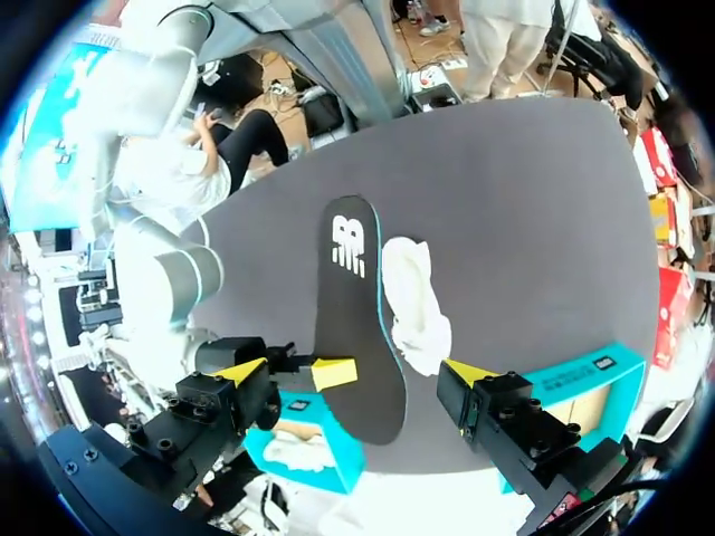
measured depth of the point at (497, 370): 430 millimeters
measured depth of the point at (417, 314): 393 millimeters
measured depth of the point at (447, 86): 748 millimeters
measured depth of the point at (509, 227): 407 millimeters
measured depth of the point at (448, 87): 752 millimeters
